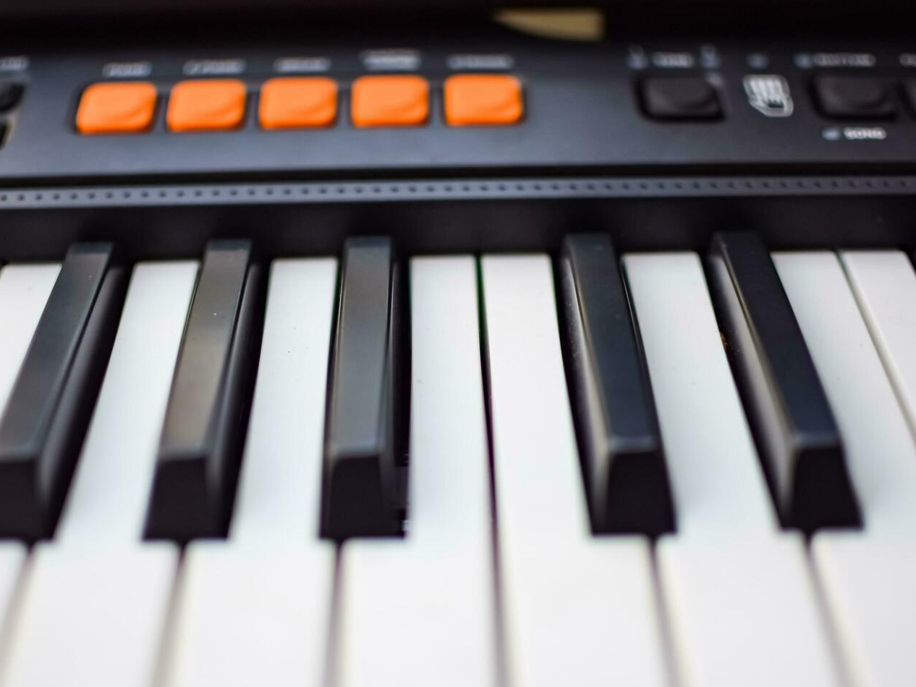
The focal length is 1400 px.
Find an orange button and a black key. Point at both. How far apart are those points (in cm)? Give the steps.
Orange button: at (116, 108), depth ≈ 31.6 cm
Black key: at (362, 398), depth ≈ 27.2 cm
Difference in the image plane ≈ 8.5 cm
Depth difference = 31.6 - 27.2 = 4.4 cm
Distance = √(difference in the image plane² + depth difference²) = √(8.5² + 4.4²) = 9.6 cm
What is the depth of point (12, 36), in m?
0.334
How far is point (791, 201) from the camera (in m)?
0.307
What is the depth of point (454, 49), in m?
0.326
